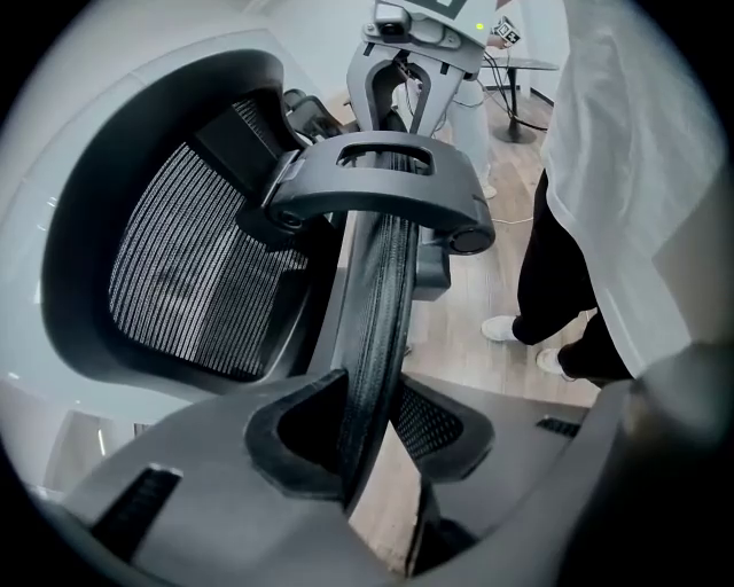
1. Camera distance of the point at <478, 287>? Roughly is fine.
32 in
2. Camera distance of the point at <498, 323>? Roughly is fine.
27 in
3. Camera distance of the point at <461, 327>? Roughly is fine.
31 in
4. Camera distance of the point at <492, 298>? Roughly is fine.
30 in
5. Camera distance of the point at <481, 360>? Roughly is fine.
27 in
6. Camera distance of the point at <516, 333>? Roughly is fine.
24 in
